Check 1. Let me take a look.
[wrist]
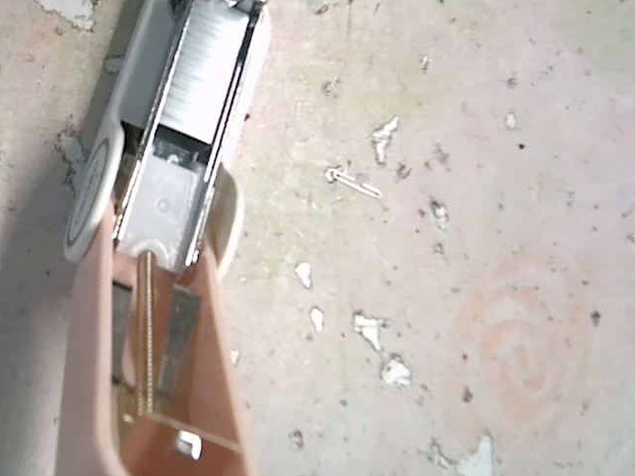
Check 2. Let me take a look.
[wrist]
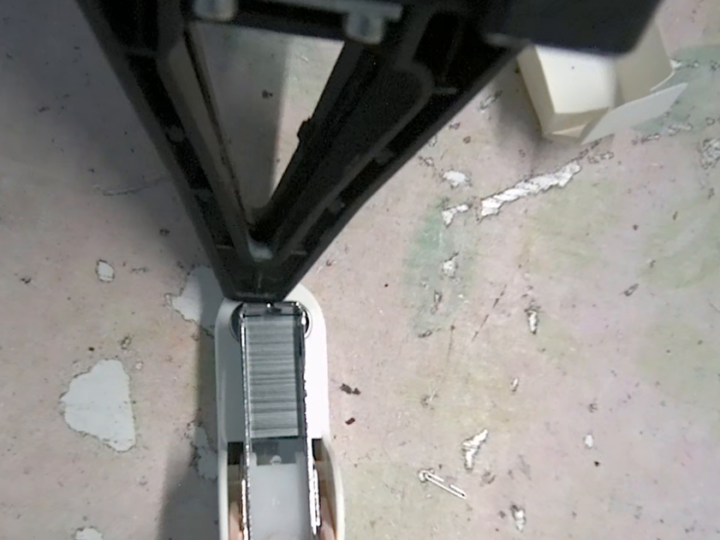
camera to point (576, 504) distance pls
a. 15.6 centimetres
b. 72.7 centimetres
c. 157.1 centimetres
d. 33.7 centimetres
a. 15.6 centimetres
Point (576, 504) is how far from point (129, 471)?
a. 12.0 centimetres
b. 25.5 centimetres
a. 12.0 centimetres
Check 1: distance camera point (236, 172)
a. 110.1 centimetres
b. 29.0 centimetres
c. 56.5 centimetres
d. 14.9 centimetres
d. 14.9 centimetres
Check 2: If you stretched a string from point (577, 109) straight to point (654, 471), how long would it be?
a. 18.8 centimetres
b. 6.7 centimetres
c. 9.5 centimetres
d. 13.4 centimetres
c. 9.5 centimetres
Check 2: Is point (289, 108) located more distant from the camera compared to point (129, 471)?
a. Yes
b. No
a. Yes
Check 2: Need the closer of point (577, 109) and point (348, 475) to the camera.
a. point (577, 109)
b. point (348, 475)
b. point (348, 475)
